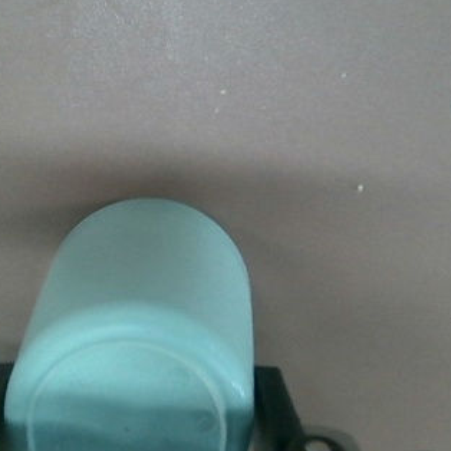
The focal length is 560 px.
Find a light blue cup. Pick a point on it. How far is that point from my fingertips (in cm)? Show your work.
Where the fingertips would meet: pixel (140, 392), depth ≈ 16.4 cm
Light blue cup: pixel (131, 397), depth ≈ 12.1 cm
Forward = object depth − fingertip depth = 12.1 − 16.4 = -4.3 cm
Right of the fingertips ≈ 0.1 cm
Down from the fingertips ≈ -1.5 cm
Total distance = √(forward² + right² + down²) = √((-4.3)² + 0.1² + (-1.5)²) = 4.6 cm
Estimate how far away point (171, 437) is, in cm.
12.2
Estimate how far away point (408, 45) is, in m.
0.19
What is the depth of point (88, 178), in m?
0.20
